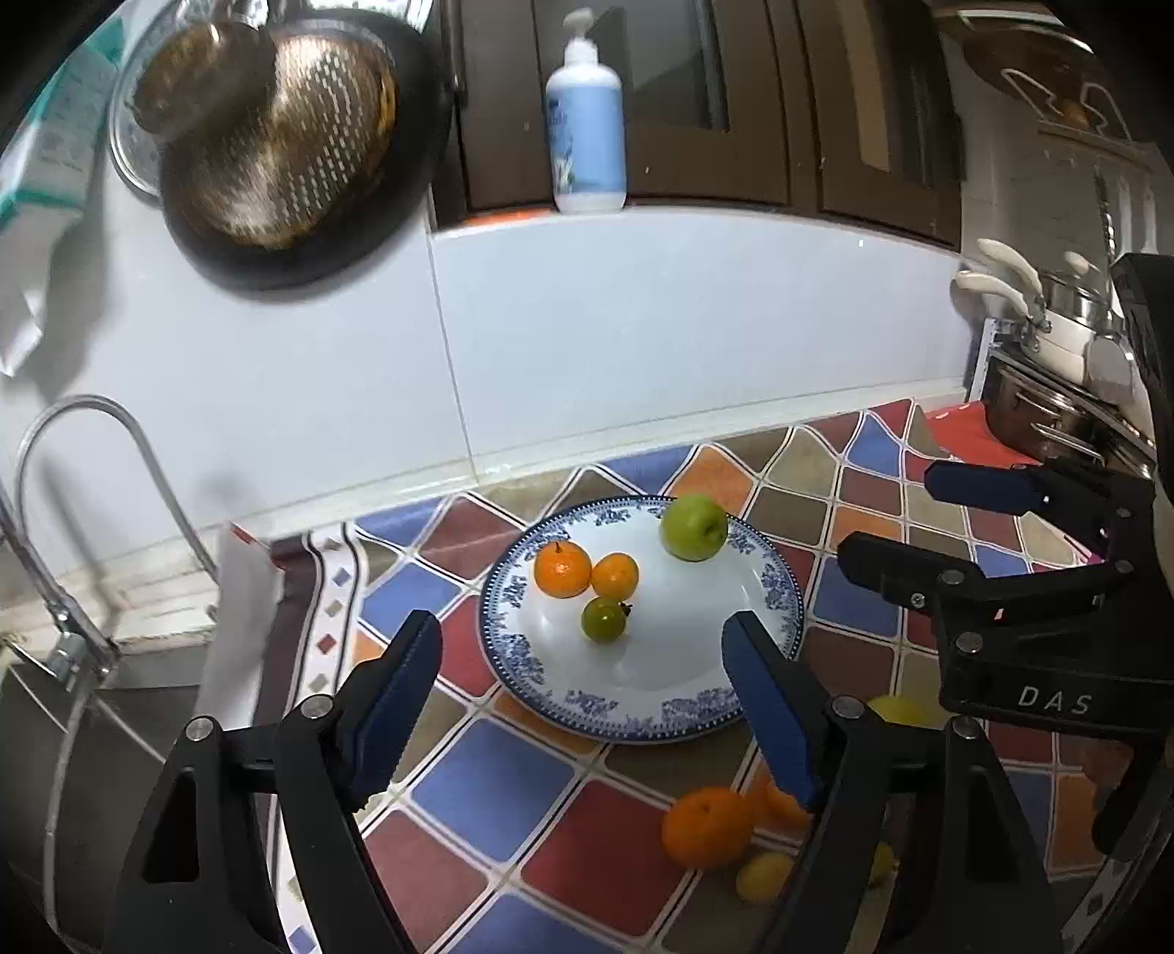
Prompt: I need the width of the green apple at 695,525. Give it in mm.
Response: about 49 mm

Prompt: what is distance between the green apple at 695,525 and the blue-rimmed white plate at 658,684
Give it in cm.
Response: about 11.5 cm

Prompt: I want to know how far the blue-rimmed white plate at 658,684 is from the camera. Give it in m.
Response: about 0.246 m

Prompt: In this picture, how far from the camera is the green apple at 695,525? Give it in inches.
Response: about 12.2 in

